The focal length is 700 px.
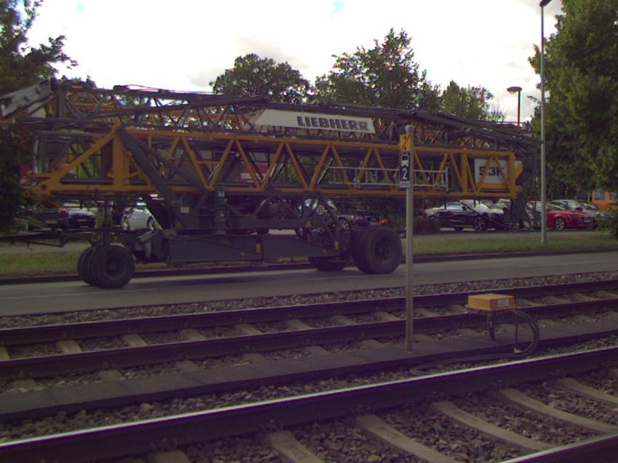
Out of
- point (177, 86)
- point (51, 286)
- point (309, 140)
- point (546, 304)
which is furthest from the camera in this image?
point (309, 140)

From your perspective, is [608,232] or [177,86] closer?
[177,86]

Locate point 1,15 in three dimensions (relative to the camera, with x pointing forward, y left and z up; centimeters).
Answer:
(2011, 901, 609)

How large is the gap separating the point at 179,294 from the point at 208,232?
2840 mm

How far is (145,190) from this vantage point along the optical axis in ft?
46.8

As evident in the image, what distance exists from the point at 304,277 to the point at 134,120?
4317 mm

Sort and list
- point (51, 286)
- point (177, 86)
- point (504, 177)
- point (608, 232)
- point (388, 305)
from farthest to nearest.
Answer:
point (608, 232)
point (504, 177)
point (177, 86)
point (51, 286)
point (388, 305)

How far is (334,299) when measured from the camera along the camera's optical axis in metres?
8.91

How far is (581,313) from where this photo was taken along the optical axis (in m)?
8.49

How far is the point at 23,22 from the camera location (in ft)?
67.3

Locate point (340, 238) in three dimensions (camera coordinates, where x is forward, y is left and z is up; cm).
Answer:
(1613, -74, -14)

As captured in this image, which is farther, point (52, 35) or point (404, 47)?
point (404, 47)

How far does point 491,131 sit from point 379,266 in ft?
17.5

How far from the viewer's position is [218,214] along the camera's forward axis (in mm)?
13668

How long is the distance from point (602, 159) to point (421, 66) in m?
8.64

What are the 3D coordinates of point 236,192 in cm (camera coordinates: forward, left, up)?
(1389, 145, 75)

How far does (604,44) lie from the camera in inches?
983

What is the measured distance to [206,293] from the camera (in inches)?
419

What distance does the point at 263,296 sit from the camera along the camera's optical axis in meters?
9.29

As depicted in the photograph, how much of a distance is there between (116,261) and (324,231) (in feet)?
17.3

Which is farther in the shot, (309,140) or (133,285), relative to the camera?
(309,140)

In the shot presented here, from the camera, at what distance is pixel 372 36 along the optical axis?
2976cm

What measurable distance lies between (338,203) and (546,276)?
15.9 feet
